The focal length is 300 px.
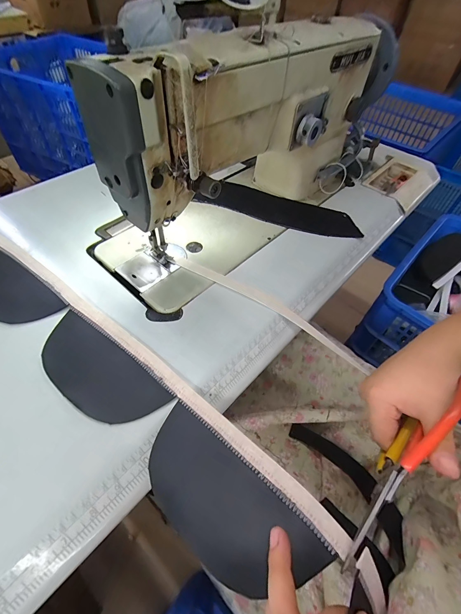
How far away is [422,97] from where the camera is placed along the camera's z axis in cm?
165.2

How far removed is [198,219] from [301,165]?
19.6 centimetres

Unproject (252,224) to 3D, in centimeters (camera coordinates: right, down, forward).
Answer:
(3.6, -13.8, 49.7)

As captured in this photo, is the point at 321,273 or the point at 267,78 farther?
the point at 321,273

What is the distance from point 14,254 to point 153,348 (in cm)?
25.2

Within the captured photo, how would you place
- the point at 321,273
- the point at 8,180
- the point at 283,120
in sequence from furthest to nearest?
the point at 8,180 → the point at 321,273 → the point at 283,120

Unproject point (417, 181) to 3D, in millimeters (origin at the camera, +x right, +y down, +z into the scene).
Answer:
(388, -261, 616)

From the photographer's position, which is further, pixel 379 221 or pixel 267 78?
pixel 379 221

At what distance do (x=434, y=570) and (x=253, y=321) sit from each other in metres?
0.266

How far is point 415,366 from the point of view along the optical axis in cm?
27.6

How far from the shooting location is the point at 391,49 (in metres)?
0.458

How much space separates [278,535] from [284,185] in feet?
1.619

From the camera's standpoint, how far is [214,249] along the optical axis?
0.449 m

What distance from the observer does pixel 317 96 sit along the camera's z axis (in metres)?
0.400

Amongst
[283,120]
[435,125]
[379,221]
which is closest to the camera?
[283,120]

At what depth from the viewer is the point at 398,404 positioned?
267mm

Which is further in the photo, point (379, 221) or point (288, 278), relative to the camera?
point (379, 221)

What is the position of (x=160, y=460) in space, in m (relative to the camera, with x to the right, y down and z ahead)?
(-0.065, 0.141, 0.272)

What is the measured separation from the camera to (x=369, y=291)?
1393 millimetres

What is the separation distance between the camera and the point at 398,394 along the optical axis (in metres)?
0.267

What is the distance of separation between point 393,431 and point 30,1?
244.7cm

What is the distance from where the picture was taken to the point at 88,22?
67.74 inches

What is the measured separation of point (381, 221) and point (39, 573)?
0.645m
